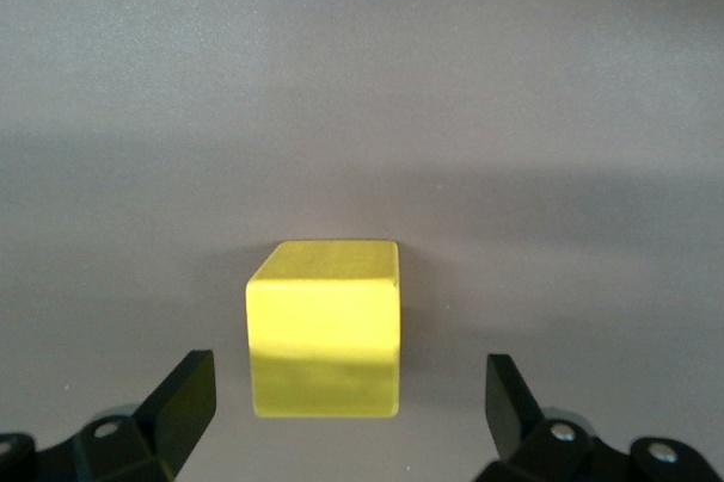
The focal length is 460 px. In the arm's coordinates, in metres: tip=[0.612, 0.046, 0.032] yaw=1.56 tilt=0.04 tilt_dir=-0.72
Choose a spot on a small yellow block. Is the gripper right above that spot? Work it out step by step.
Small yellow block: pixel (323, 297)
Going straight down, the gripper lands at: (354, 365)
Gap right in the image ≈ -0.008 m
Gap up in the image ≈ 0.029 m
Image right, in the arm's axes = (cos(yaw), sin(yaw)) = (cos(1.56), sin(1.56)) = (0.011, 1.000)
Image up, in the arm's axes = (-sin(yaw), cos(yaw)) = (-1.000, 0.011)
Move = gap right · image right + gap up · image up = -0.008 · (0.011, 1.000) + 0.029 · (-1.000, 0.011) = (-0.029, -0.008) m
Target = tip + move = (0.612, 0.046) + (-0.029, -0.008) = (0.583, 0.038) m
Distance to move = √((-0.029)² + (-0.008)²) = 0.030 m
Lined up (within 0.02 m)? 0.030 ≥ 0.02, so no
